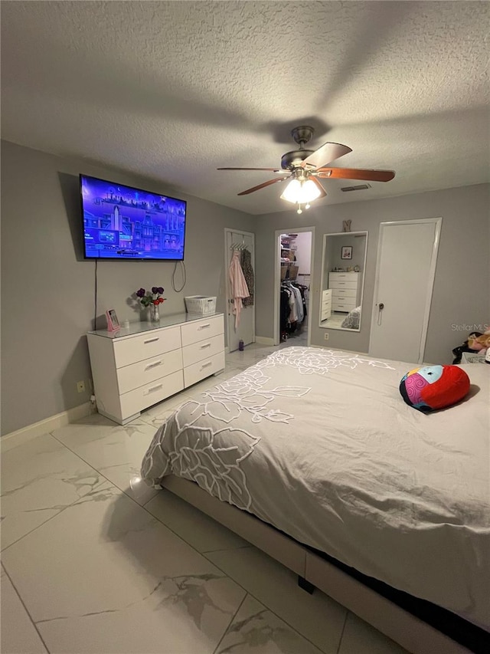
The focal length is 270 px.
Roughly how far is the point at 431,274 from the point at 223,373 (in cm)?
307

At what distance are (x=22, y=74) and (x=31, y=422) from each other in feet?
7.87

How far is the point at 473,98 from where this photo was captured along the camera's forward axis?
1523 millimetres

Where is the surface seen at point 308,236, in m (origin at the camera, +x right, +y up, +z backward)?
(1.44, 2.06, -6.04)

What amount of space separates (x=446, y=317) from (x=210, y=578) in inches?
150

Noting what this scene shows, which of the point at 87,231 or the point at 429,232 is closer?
the point at 87,231

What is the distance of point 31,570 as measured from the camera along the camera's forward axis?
1318 mm

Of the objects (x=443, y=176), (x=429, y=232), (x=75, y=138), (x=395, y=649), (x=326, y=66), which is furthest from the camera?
(x=429, y=232)

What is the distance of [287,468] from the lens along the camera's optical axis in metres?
1.14

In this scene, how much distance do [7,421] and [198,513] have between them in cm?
176

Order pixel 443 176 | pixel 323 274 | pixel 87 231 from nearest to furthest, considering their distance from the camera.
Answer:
pixel 87 231
pixel 443 176
pixel 323 274

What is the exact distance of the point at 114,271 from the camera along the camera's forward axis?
2742 millimetres

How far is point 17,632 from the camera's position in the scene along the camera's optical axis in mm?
1090

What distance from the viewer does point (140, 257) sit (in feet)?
9.37

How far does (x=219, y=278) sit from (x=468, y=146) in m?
3.05

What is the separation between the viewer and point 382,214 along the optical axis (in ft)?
12.1

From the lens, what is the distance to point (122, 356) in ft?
7.88

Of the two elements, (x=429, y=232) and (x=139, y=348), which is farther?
(x=429, y=232)

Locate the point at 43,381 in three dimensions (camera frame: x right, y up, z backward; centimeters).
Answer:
(-178, -48, -233)

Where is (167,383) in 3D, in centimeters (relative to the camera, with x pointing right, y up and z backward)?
(-85, -62, -288)

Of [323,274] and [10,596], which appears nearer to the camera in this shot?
[10,596]

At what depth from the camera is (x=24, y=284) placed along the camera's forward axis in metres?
2.14

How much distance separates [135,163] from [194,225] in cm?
119
